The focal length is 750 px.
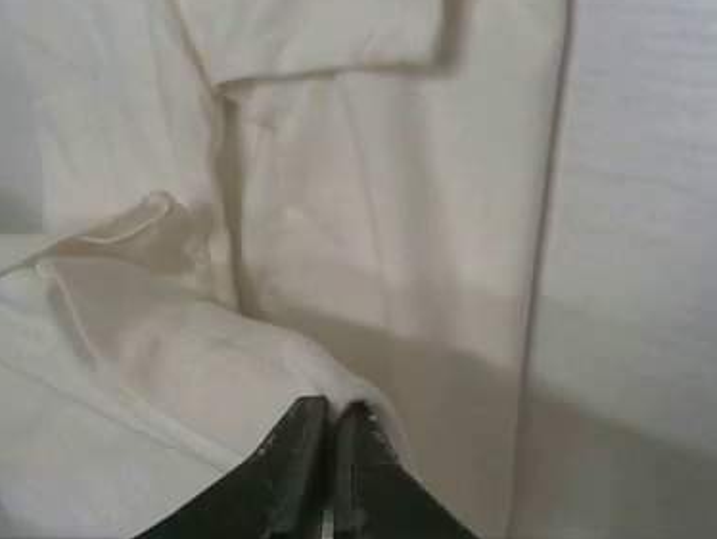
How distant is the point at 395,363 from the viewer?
22.0 centimetres

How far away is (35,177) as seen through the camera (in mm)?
347

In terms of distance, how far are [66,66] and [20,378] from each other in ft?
0.535

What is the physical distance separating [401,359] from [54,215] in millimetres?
185

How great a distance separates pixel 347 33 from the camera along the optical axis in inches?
8.68

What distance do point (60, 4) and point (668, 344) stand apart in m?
0.260

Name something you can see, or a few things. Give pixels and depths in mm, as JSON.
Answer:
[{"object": "white fabric", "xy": [307, 369], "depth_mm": 184}]

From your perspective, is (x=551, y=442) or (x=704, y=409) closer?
(x=704, y=409)

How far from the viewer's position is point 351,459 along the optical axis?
107 millimetres

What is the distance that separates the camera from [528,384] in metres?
0.199

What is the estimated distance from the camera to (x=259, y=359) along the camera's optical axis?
200mm

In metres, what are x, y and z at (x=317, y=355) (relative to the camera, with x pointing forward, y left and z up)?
(0.187, 0.010, -0.022)

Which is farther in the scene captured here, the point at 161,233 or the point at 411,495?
the point at 161,233

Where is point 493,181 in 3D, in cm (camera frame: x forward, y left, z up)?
(19.8, -3.5, 2.3)

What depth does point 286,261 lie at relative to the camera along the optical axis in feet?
0.810

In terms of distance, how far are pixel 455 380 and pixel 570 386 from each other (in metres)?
0.033

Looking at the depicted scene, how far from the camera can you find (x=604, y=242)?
0.593 ft

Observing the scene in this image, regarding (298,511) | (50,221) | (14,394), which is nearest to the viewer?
(298,511)
